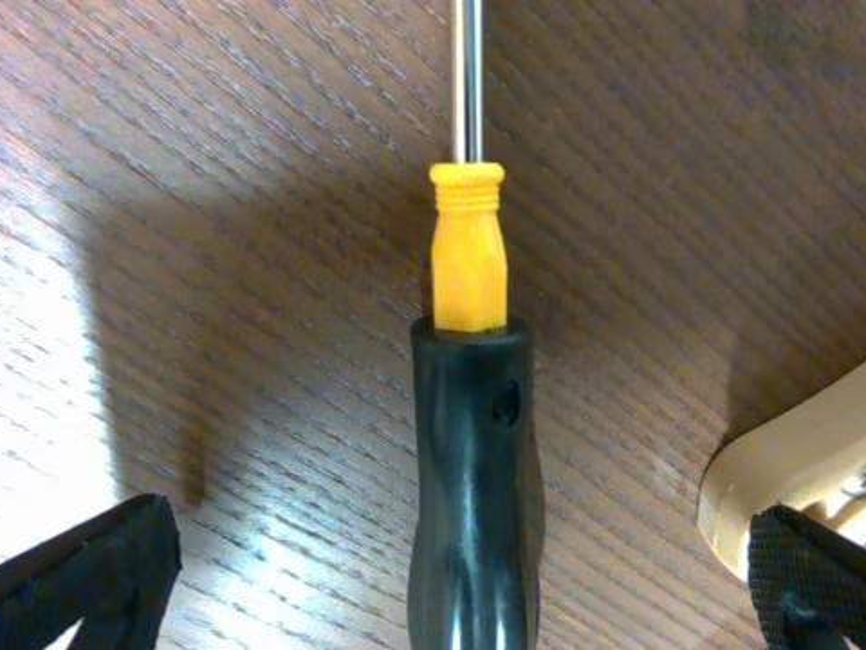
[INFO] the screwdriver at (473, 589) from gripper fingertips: 0.009 m
